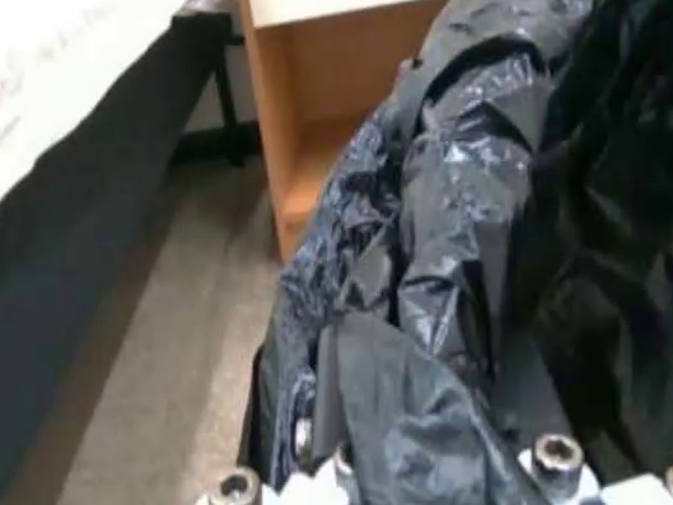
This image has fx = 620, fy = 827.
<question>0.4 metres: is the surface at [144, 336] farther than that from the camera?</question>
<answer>yes</answer>
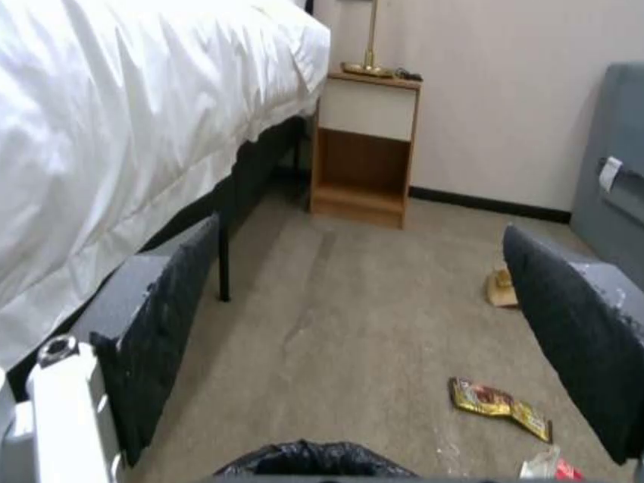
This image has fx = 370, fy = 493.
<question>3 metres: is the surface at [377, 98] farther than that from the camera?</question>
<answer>no</answer>
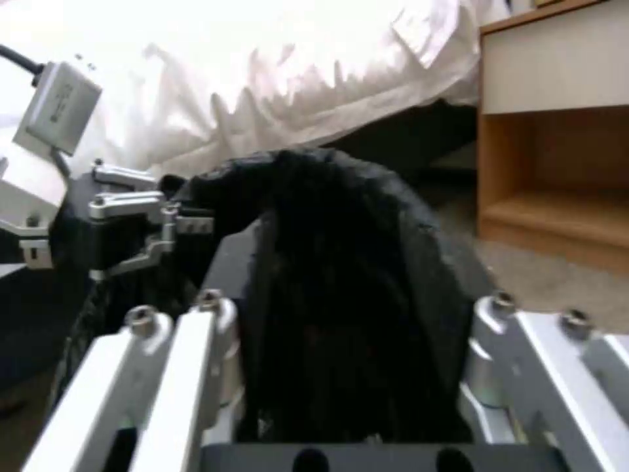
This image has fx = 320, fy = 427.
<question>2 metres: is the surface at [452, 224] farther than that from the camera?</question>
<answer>no</answer>
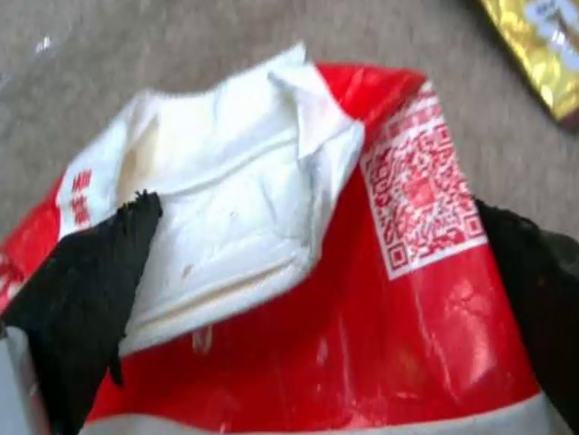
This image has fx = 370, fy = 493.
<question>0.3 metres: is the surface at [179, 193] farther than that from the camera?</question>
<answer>no</answer>
